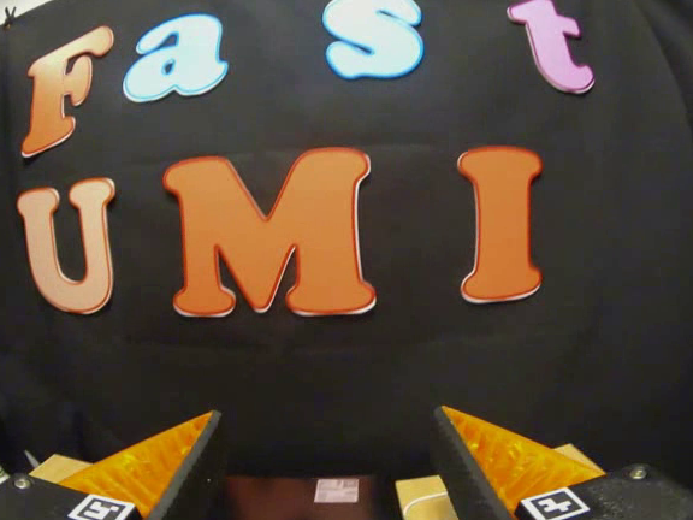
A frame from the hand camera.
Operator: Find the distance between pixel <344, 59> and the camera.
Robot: About 59.9cm.
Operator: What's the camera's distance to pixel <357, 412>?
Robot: About 64.9cm.
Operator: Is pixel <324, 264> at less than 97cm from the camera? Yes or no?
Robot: Yes.
